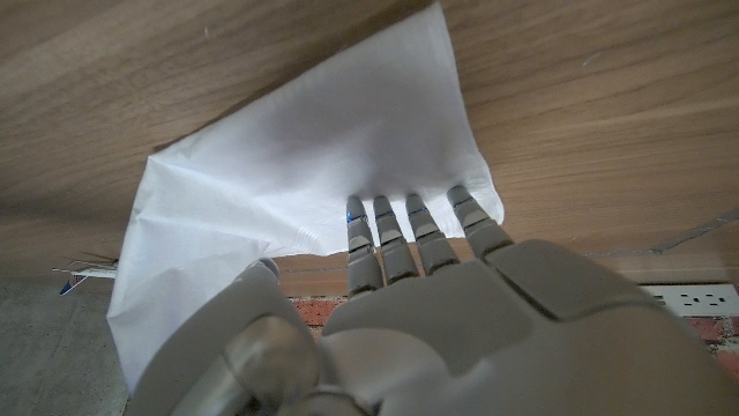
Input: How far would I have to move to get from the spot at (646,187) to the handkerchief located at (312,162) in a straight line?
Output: 19.6 centimetres
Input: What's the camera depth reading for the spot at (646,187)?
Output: 15.2 centimetres
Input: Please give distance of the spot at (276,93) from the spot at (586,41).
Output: 11.1 centimetres
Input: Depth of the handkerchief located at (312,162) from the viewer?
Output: 13.7 centimetres
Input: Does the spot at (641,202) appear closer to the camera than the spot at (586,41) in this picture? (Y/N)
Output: N
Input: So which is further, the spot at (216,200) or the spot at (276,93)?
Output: the spot at (216,200)
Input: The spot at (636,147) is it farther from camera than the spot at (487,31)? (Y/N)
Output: Y
